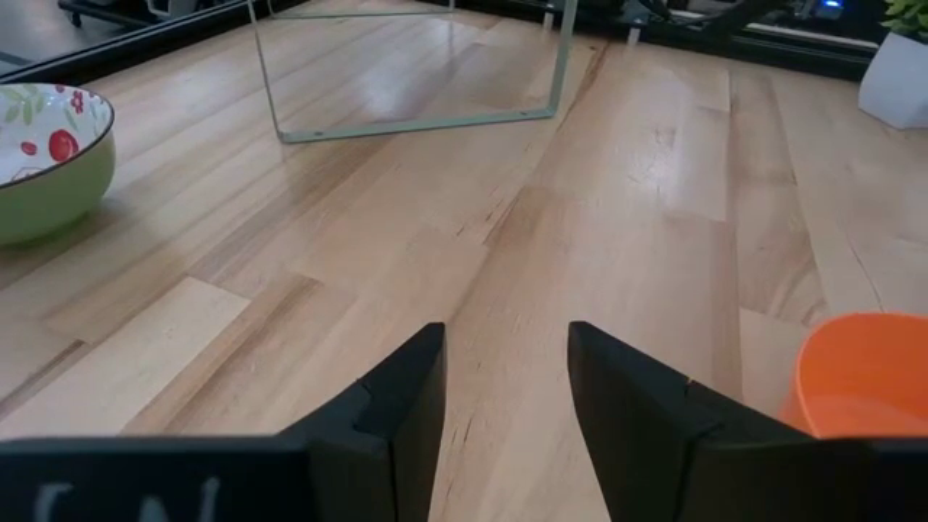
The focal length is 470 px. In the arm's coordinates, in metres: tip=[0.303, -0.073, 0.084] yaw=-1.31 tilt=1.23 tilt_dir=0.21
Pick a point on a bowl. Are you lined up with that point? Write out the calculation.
Bowl: at (55, 116)
Going straight down, the gripper lands at: (467, 508)
Offset right in the image ≈ -0.246 m
Offset up in the image ≈ 0.192 m
Image right, in the arm's axes = (cos(yaw), sin(yaw)) = (cos(-1.31), sin(-1.31)) = (0.258, -0.966)
Image up, in the arm's axes = (-sin(yaw), cos(yaw)) = (0.966, 0.258)
Move = offset right · image right + offset up · image up = -0.246 · (0.258, -0.966) + 0.192 · (0.966, 0.258) = (0.122, 0.287) m
Target = tip + move = (0.303, -0.073) + (0.122, 0.287) = (0.425, 0.214) m
Length of the move = √(0.122² + 0.287²) = 0.312 m
Lined up (within 0.02 m)? 0.312 ≥ 0.02, so no
